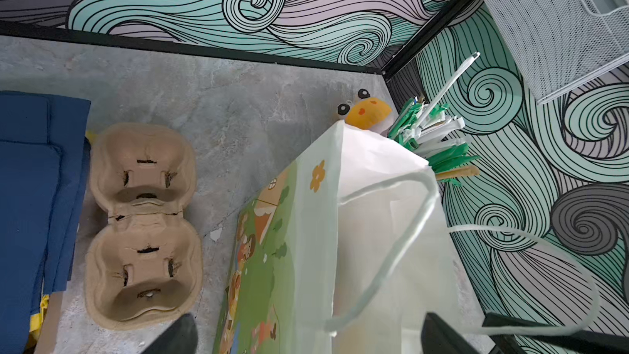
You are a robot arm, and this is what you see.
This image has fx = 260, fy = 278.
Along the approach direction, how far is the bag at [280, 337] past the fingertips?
62mm
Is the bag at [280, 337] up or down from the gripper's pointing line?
Down
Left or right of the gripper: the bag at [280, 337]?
Left
